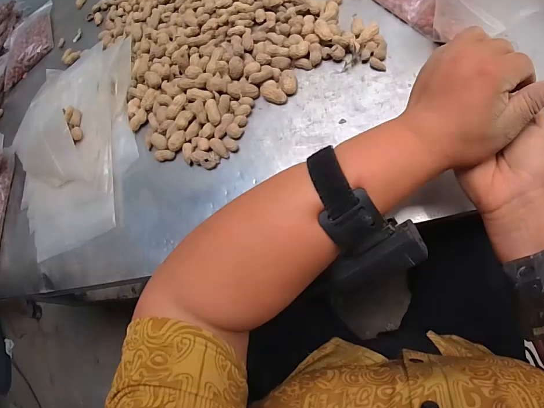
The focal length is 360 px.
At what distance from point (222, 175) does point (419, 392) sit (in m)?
0.285

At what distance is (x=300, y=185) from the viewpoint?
0.760ft

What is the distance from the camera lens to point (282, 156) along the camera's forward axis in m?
0.374

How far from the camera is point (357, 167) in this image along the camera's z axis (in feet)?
0.723

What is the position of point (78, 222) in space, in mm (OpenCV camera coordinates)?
(-254, 23, 410)

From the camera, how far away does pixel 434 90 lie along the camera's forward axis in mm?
213

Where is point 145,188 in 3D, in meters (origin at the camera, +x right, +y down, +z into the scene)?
(-0.156, -0.018, 0.415)

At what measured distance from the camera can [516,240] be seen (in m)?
0.208

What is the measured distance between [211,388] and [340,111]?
0.298 meters

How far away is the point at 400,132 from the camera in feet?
0.723

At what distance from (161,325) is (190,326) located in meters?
0.019

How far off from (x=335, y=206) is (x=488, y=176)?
113 mm

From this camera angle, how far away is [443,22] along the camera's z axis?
1.075 ft

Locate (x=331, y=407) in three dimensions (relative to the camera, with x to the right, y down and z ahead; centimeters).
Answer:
(3.1, 13.7, 21.0)

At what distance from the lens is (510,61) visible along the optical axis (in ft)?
0.603

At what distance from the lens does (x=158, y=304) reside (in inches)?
8.71
